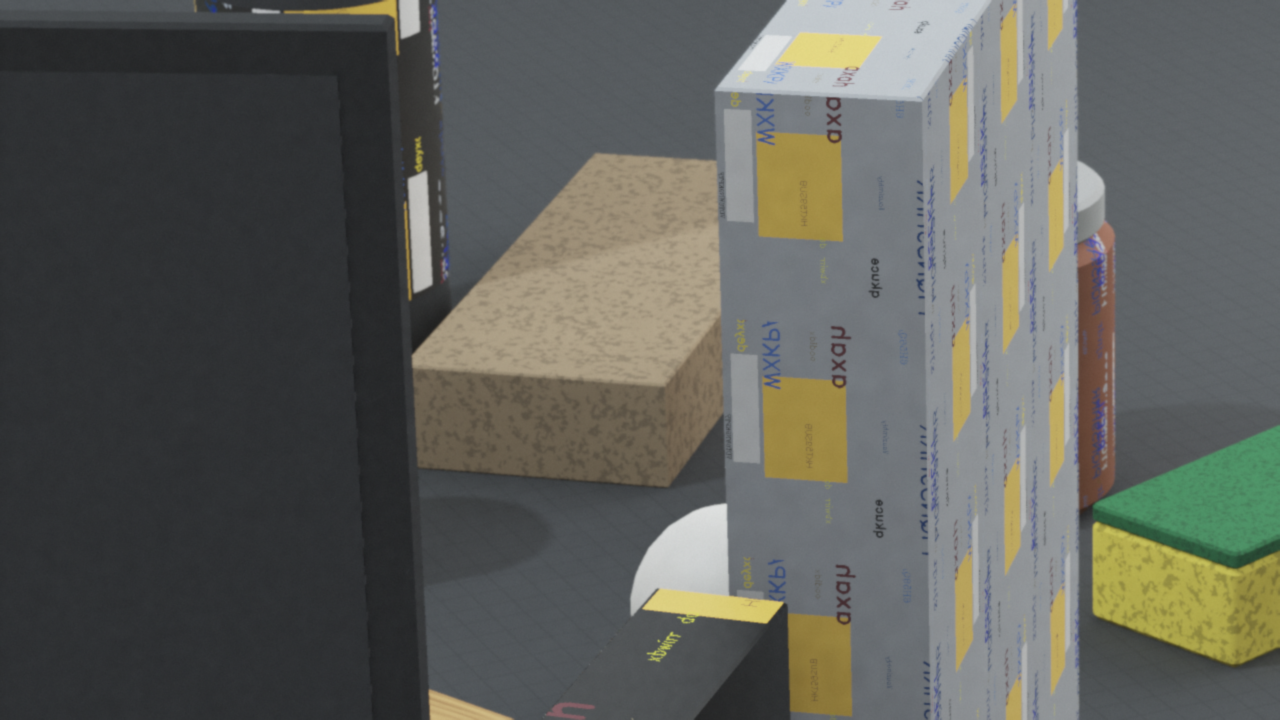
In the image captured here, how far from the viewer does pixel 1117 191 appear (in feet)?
7.05

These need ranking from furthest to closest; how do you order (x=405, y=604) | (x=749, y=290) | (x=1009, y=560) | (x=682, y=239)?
(x=682, y=239) > (x=1009, y=560) > (x=749, y=290) > (x=405, y=604)

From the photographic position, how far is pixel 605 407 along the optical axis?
1861 mm

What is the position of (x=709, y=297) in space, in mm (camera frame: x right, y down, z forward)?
(25, -23, 1932)

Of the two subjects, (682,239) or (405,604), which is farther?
(682,239)

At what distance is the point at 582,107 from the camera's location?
227.3 centimetres

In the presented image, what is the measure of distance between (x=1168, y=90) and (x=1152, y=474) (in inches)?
17.17

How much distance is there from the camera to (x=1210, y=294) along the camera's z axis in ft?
6.67

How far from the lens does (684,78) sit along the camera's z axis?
2306mm

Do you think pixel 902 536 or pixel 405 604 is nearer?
pixel 405 604

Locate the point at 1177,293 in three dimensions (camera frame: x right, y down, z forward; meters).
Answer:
(0.206, -0.025, 2.035)

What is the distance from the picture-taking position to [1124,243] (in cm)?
209.0

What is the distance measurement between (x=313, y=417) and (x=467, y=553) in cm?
87.4

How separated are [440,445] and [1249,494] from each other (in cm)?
30.8

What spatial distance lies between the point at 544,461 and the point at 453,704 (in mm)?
297

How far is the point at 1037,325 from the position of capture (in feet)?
4.92

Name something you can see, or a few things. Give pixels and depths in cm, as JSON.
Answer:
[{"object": "box", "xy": [586, 336], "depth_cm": 189.9}]

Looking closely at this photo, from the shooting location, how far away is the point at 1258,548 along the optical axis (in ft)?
5.57
